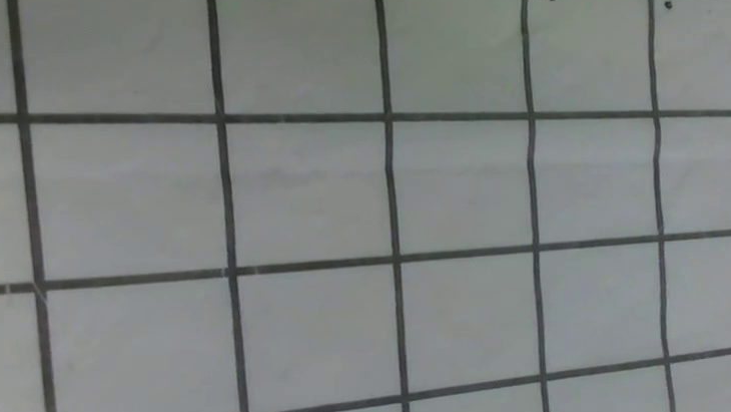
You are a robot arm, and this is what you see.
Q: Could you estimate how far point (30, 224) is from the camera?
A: 218 mm or so.
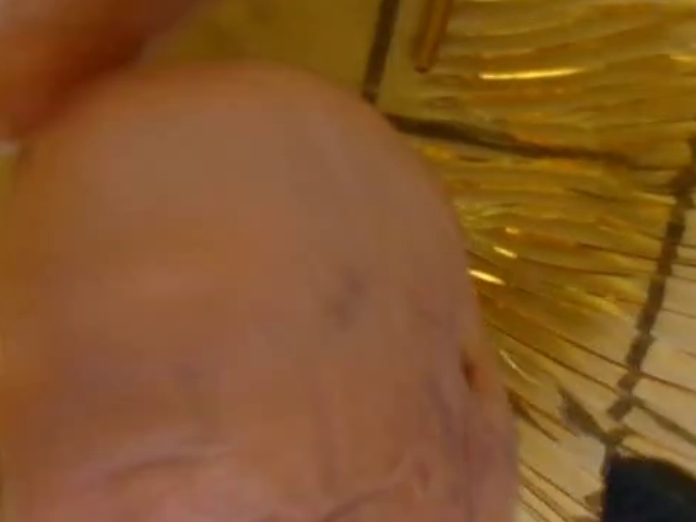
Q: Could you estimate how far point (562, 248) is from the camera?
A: 203 mm or so.
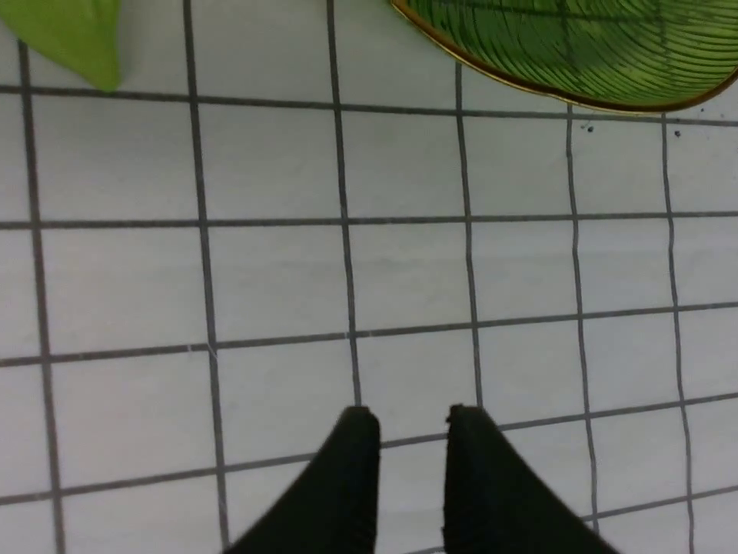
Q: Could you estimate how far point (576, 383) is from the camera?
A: 282 mm or so.
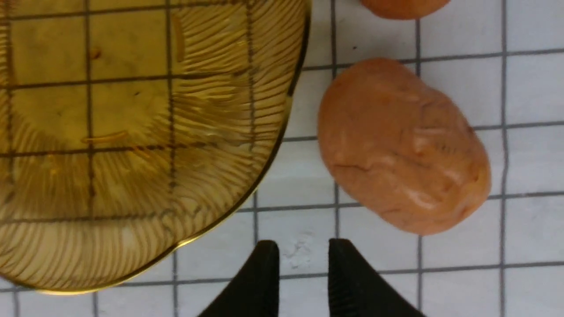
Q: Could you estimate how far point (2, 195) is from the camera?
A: 232 mm or so.
